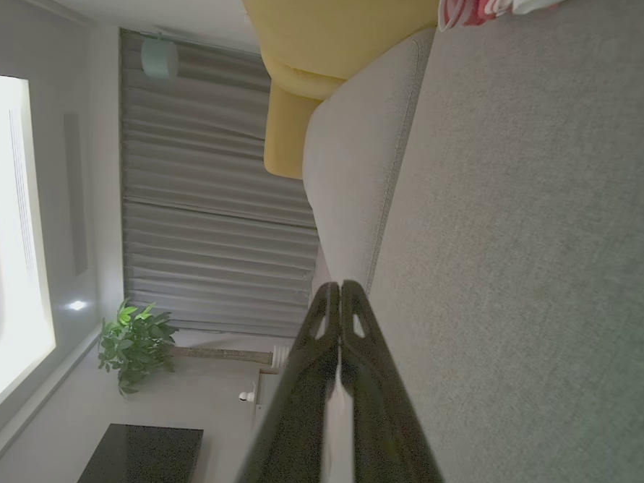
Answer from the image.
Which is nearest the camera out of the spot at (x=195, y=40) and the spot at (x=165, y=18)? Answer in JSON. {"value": "spot at (x=165, y=18)"}
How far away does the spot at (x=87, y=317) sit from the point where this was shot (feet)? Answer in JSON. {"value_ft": 12.3}
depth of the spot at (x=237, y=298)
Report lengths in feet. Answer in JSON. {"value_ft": 13.4}
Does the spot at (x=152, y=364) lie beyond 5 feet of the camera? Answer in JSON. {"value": true}
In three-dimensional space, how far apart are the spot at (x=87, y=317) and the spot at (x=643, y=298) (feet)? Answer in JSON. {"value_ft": 14.8}
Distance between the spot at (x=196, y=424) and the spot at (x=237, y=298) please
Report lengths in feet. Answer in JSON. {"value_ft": 4.9}
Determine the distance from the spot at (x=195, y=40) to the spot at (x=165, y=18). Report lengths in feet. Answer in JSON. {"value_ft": 2.2}
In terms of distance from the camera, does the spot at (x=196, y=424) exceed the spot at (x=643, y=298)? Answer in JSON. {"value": true}
